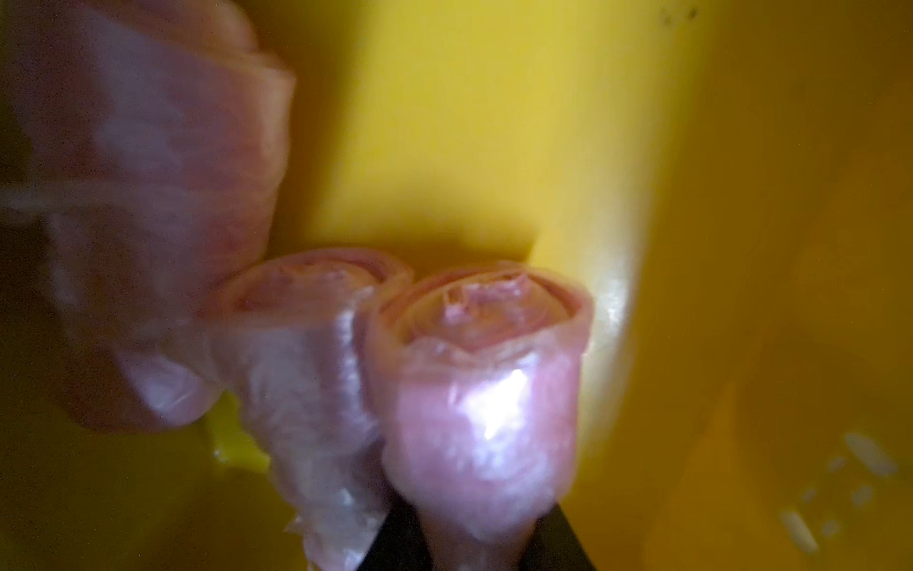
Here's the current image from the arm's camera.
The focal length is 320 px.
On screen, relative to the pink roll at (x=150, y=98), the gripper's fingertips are lower.
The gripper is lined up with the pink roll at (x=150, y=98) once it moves 5.9 centimetres to the left and 9.1 centimetres up.
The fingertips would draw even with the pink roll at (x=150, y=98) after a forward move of 0.5 centimetres.
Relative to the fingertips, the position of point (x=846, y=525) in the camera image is lower.
